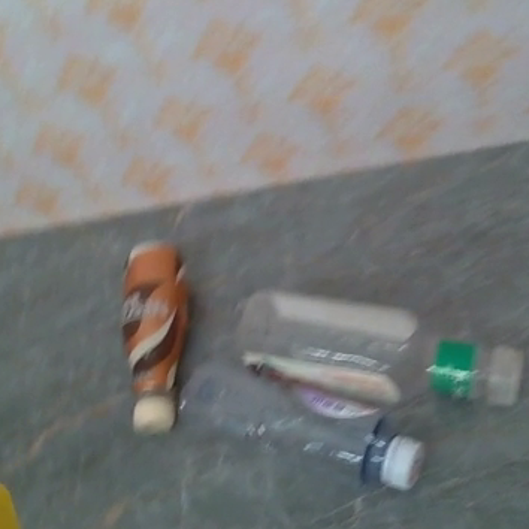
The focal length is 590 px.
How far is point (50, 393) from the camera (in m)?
0.546
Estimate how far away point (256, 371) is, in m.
0.446
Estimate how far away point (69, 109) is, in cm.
57.4
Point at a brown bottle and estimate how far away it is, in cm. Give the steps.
Position in the image: (154, 283)
Opposite edges: (154, 242), (154, 432)
Span in pixels = 432 - 242 = 190 px
Actual span ~ 16.9 cm
Distance from the camera = focal length * actual span / span in pixels = 590 * 16.9 / 190 = 52.5 cm
